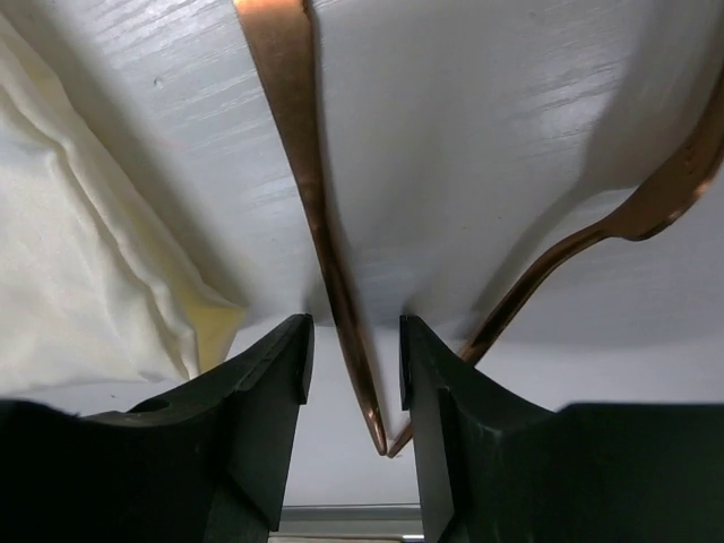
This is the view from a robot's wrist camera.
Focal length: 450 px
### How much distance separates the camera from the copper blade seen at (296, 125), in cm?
The copper blade seen at (296, 125) sits about 10.2cm away.

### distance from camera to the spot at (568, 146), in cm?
It's 9.8cm away.

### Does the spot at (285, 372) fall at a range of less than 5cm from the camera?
No

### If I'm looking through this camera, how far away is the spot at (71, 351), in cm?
Depth: 16.9cm.

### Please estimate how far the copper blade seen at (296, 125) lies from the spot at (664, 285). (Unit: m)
Estimated: 0.106m.

